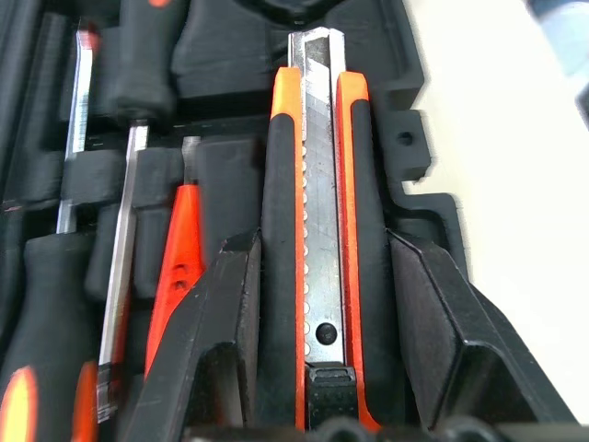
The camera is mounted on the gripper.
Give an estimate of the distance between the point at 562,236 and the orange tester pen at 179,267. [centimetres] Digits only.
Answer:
12.5
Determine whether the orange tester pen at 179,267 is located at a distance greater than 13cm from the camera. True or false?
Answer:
false
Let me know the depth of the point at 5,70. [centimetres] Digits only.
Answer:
13.0
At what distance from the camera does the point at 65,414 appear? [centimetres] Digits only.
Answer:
9.6
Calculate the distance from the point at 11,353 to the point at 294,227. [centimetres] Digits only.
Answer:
8.6
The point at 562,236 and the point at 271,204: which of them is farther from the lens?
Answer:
point at 562,236
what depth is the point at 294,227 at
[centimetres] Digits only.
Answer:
9.0
